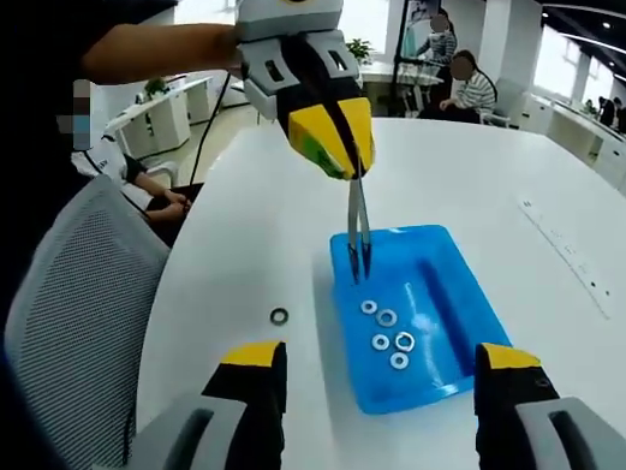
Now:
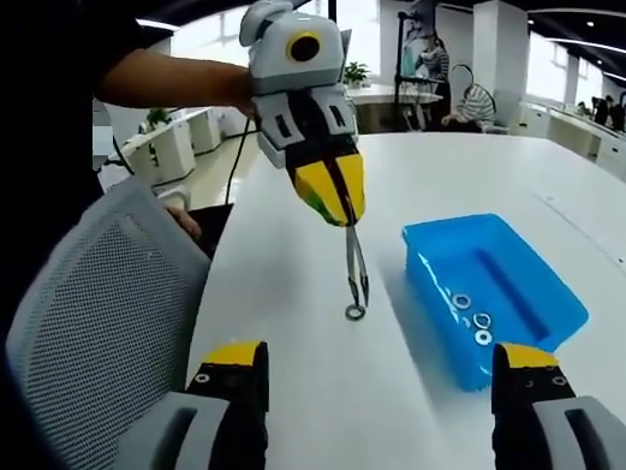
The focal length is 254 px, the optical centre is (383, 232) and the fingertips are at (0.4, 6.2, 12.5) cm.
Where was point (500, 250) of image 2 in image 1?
[442, 263]
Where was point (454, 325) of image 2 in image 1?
[367, 345]
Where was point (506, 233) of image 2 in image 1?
[448, 246]
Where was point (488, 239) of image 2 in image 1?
[432, 251]
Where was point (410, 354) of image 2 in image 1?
[322, 371]
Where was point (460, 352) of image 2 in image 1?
[364, 376]
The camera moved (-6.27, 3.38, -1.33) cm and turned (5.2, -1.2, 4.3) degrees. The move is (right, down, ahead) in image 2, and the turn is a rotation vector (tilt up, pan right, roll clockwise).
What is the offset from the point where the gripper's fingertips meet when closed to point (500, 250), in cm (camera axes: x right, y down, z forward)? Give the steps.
Match in image 1: (442, 263)
Lens distortion: too large to triangulate
Estimated depth ≈ 27.2 cm
Right of the camera ≈ 13.5 cm
Down from the camera ≈ 2.1 cm
From the fingertips = (right, down, depth) - fingertips = (13.5, 2.1, 27.2) - (0.4, 6.2, 12.5) = (13.1, -4.1, 14.7) cm
Between the fingers? no
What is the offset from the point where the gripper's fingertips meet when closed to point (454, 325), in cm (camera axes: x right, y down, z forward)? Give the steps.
Match in image 1: (367, 345)
Lens distortion: too large to triangulate
Estimated depth ≈ 16.9 cm
Right of the camera ≈ 5.1 cm
Down from the camera ≈ 6.7 cm
From the fingertips = (right, down, depth) - fingertips = (5.1, 6.7, 16.9) - (0.4, 6.2, 12.5) = (4.7, 0.5, 4.4) cm
Between the fingers? no
